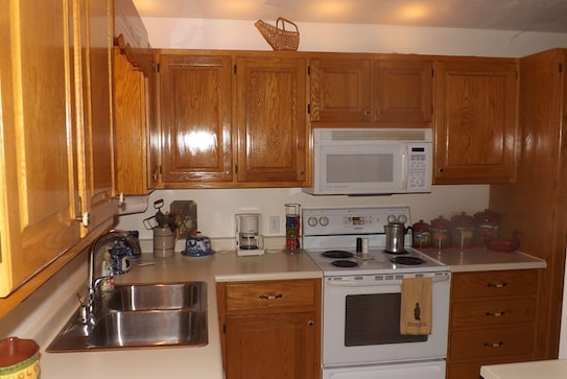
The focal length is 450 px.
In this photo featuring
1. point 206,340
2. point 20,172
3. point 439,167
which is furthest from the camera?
point 439,167

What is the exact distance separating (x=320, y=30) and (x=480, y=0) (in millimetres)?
988

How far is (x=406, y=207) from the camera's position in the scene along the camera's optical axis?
3210mm

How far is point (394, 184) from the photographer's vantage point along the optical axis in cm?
285

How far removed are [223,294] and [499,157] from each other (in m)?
2.00

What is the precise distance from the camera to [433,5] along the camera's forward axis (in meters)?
2.72

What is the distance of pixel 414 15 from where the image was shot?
290 centimetres

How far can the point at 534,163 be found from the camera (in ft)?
9.42

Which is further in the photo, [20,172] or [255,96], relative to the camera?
[255,96]

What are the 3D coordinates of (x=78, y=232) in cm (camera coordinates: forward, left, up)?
(98, 45, -9)

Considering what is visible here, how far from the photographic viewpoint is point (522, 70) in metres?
2.98

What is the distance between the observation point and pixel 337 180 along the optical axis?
2797 mm

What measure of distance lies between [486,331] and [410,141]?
126cm

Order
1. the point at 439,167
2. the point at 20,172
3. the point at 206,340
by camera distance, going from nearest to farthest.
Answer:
the point at 20,172 → the point at 206,340 → the point at 439,167

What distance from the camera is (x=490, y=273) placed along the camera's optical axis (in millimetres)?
2723

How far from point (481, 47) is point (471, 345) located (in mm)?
2053

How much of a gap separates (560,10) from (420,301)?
6.46ft

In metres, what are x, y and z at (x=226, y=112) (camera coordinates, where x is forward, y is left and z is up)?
(2.72, 0.35, 0.47)

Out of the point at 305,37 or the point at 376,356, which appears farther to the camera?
the point at 305,37

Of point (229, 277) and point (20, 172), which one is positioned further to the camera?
point (229, 277)

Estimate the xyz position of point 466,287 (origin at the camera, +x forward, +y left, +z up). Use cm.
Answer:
(271, -110, -59)

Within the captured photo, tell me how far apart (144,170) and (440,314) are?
186 centimetres

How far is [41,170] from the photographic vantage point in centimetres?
75
